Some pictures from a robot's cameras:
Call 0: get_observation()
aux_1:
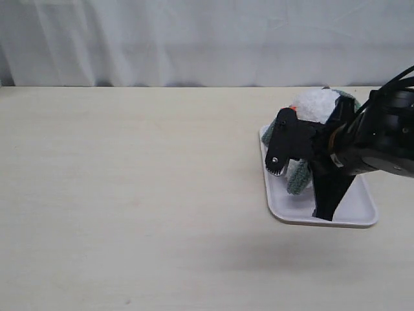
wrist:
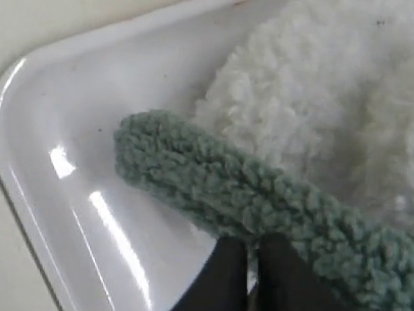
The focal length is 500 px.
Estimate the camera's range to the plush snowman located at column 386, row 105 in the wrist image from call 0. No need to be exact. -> About 146 millimeters from the camera.
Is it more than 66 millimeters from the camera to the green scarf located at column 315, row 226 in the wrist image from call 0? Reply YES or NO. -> YES
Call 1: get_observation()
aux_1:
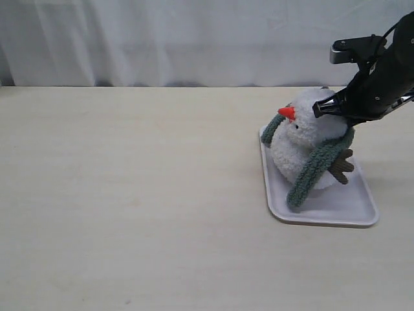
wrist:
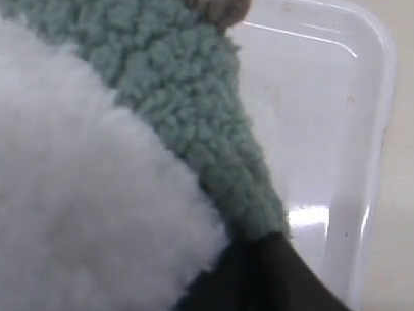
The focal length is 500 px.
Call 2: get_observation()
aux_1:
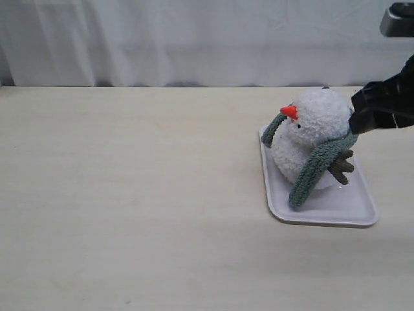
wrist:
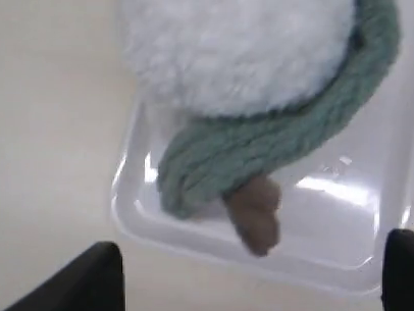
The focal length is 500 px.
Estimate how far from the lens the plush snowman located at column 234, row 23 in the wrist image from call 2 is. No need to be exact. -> That's 175 millimeters.
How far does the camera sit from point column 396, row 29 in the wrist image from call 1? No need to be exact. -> Looks like 262 millimeters.
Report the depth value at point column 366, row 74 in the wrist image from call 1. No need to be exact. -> Somewhere near 259 millimeters.
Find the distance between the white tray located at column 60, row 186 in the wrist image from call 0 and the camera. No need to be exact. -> I'd say 221 millimeters.
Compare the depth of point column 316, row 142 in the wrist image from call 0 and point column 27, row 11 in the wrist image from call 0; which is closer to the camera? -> Point column 316, row 142 in the wrist image from call 0, I think.
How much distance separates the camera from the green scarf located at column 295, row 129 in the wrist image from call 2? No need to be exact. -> Approximately 200 millimeters.
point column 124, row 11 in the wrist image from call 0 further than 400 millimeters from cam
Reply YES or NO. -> NO
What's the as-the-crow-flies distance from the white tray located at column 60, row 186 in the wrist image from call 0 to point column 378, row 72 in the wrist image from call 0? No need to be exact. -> Somewhere around 138 millimeters.
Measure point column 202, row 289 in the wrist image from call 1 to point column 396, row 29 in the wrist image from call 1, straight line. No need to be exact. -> roughly 218 millimeters
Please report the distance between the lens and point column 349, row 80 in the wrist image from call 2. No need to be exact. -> I'd say 194 millimeters.
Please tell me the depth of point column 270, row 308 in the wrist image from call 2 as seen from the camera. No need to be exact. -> Depth: 330 millimeters.
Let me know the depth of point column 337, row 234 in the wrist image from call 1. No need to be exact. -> Roughly 251 millimeters from the viewpoint.
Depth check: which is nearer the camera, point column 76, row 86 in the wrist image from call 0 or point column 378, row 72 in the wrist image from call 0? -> Should be point column 378, row 72 in the wrist image from call 0.
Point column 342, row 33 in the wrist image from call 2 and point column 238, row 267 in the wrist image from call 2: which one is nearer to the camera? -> That would be point column 342, row 33 in the wrist image from call 2.
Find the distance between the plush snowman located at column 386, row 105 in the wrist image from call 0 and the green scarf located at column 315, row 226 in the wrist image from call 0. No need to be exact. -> It comes to 45 millimeters.
